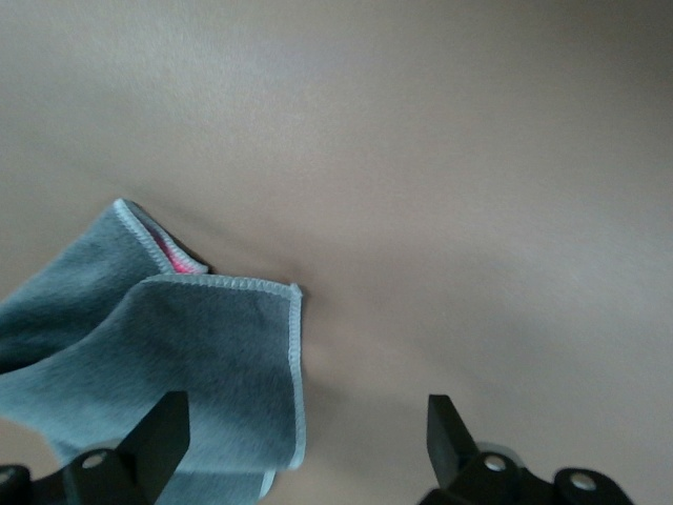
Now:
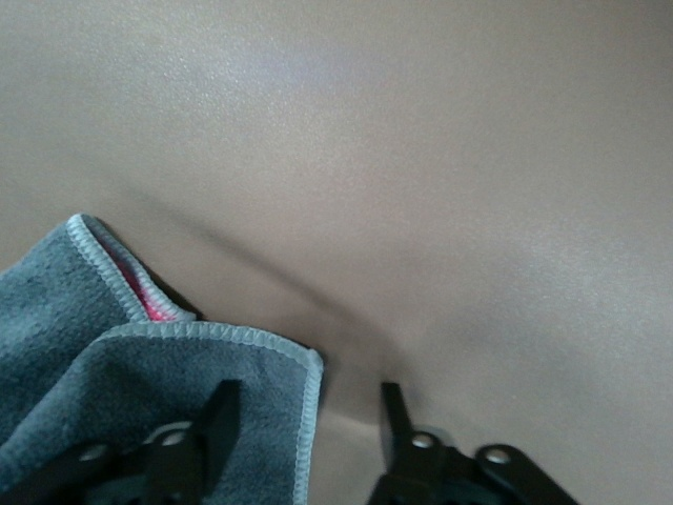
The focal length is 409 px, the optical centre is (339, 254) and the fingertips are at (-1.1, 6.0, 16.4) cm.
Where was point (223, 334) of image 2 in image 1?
[225, 283]
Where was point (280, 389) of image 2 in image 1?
[271, 321]
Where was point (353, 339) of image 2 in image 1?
[324, 280]
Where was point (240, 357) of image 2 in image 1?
[239, 299]
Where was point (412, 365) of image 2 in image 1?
[367, 295]
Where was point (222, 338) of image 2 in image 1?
[225, 286]
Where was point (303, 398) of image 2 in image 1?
[288, 320]
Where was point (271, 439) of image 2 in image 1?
[268, 351]
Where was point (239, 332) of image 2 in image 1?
[236, 282]
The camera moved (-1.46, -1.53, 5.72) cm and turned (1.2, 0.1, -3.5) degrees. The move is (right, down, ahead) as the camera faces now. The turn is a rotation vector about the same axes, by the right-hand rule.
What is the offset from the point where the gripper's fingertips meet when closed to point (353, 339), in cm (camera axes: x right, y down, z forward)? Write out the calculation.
Match in image 1: (324, 280)
Lens distortion: small
With the camera's turn undone = (324, 280) rotated by (-1.2, -0.1, 3.5) degrees = (321, 288)
Disparity in y = 288 − 339 = -51 px
Pixels from centre = 288 − 254 = 34 px
Depth = (focal length × move down − pixels from centre × move ahead) / disparity = (409 × (-1.53) − 34 × 5.72) / (-51) = (-625.77 − 194.48) / (-51) = -820.25 / (-51) = 16.1 cm
Right of the camera = (x − centre x) × depth / focal length = (353 − 339) × 16.1 / 409 = 0.6 cm
Down from the camera = (y − centre y) × depth / focal length = (339 − 254) × 16.1 / 409 = 3.3 cm
Offset = (right, down, depth) − fingertips = (0.6, 3.3, 16.1) − (-1.1, 6.0, 16.4) = (1.7, -2.7, -0.3) cm
Between the fingers? no
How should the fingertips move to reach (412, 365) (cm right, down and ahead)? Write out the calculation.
Match in image 1: (367, 295)
Lens distortion: small
With the camera's turn undone = (367, 295) rotated by (-1.2, -0.1, 3.5) degrees = (364, 305)
Disparity in y = 305 − 365 = -60 px
Pixels from centre = 305 − 254 = 51 px
Depth = (focal length × move down − pixels from centre × move ahead) / disparity = (409 × (-1.53) − 51 × 5.72) / (-60) = (-625.77 − 291.72) / (-60) = -917.49 / (-60) = 15.3 cm
Right of the camera = (x − centre x) × depth / focal length = (412 − 339) × 15.3 / 409 = 2.7 cm
Down from the camera = (y − centre y) × depth / focal length = (365 − 254) × 15.3 / 409 = 4.2 cm
Offset = (right, down, depth) − fingertips = (2.7, 4.2, 15.3) − (-1.1, 6.0, 16.4) = (3.8, -1.8, -1.1) cm
Between the fingers? no
